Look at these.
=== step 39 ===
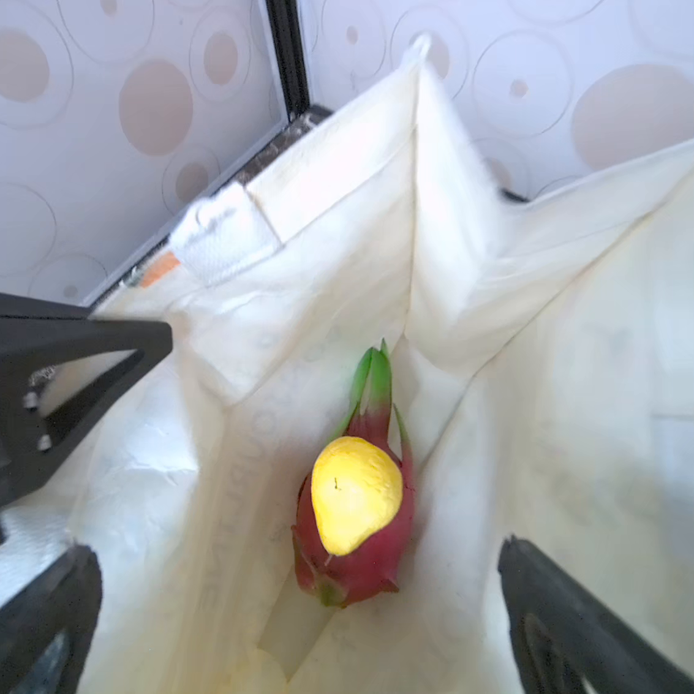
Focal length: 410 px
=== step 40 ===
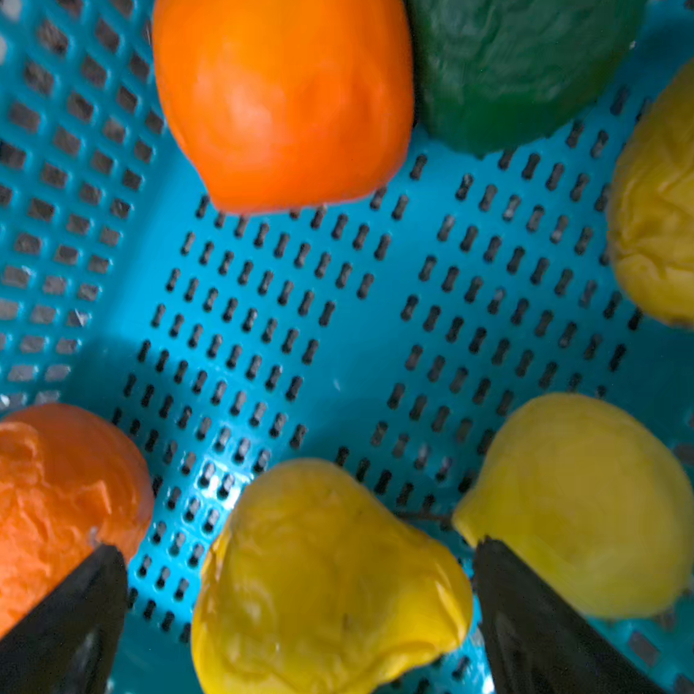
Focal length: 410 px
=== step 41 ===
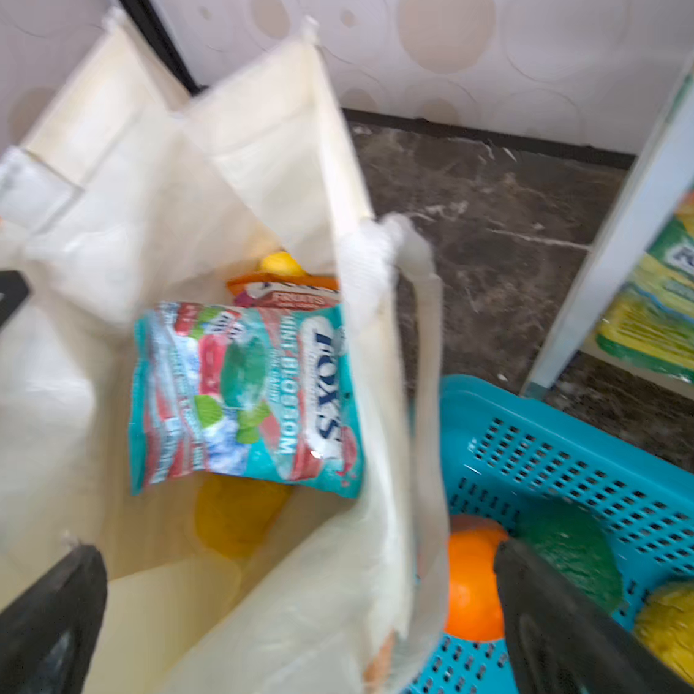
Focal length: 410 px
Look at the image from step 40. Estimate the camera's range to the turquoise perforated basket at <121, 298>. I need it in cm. Close to 16.7cm.
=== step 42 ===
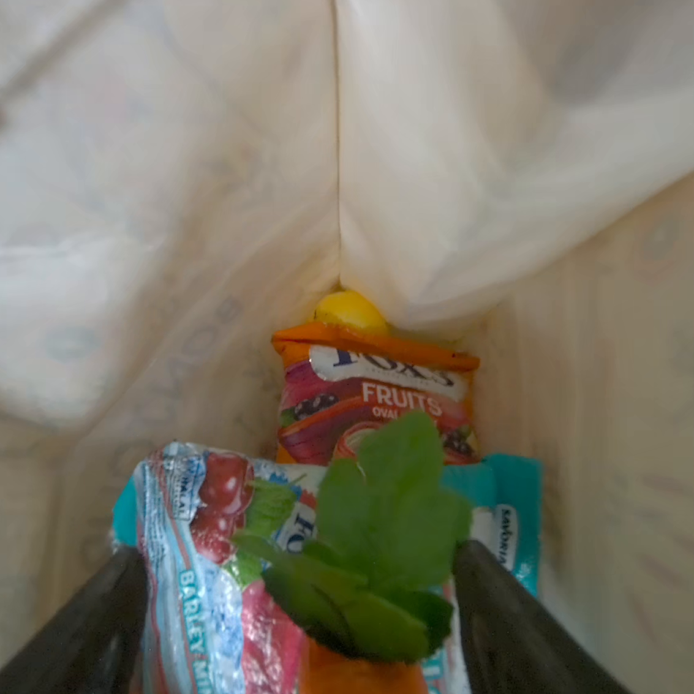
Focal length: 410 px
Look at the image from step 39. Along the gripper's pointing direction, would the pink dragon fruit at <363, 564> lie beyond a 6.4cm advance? Yes
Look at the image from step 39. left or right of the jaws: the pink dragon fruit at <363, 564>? Right.
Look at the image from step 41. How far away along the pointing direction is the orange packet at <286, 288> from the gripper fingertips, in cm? About 28.4cm.
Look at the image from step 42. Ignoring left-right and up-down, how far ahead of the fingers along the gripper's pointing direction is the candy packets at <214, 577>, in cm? Estimated 2.4cm.
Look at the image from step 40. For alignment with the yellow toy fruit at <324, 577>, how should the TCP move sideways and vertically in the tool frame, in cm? Roughly 0.7cm right and 0.9cm down.
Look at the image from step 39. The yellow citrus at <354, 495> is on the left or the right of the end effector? The answer is right.
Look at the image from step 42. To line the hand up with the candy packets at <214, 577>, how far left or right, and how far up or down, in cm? It needs 2.7cm left and 4.1cm down.
